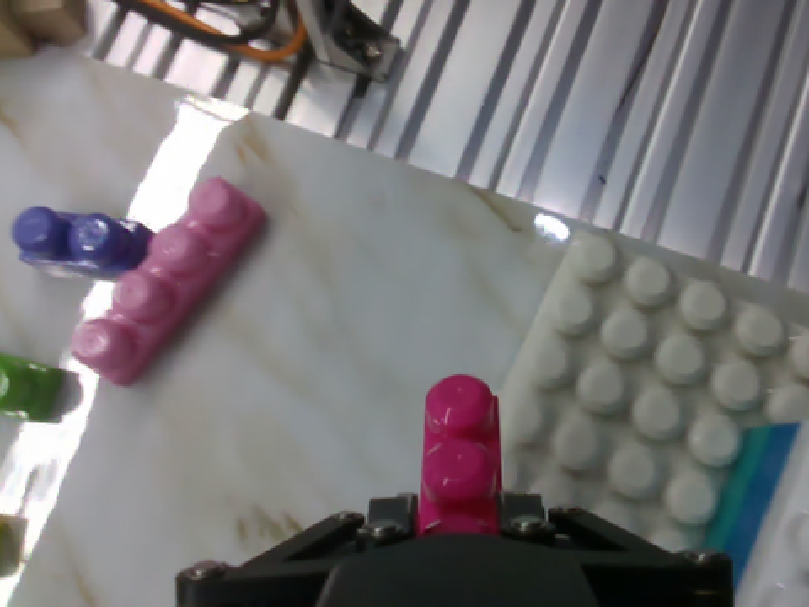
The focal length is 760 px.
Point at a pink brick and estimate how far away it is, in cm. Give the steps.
Position in the image: (196, 247)
Edges: (94, 368), (242, 193)
Apparent size = √((242 - 94)² + (368 - 193)²) = 229 px
Physical size ≈ 12.1 cm
Depth = focal length · physical size / apparent size = 760 · 12.1 / 229 = 40.2 cm
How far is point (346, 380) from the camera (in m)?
0.435
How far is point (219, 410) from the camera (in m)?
0.431
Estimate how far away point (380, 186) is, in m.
0.458
